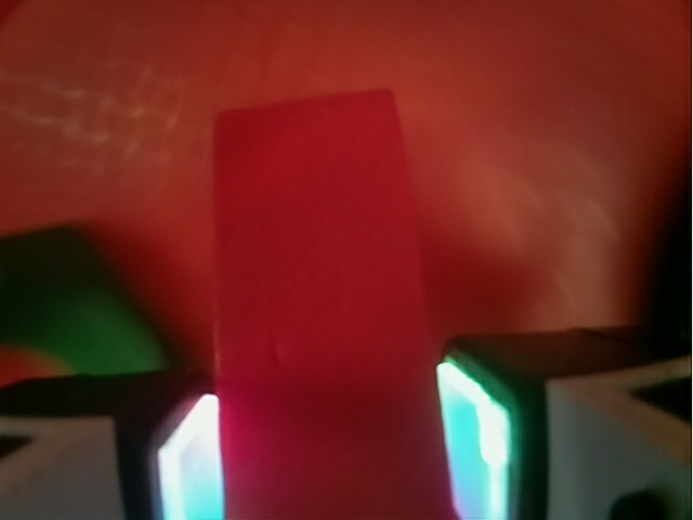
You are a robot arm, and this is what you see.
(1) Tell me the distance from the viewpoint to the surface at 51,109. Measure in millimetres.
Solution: 90mm.
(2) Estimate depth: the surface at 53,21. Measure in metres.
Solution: 0.085m or so.
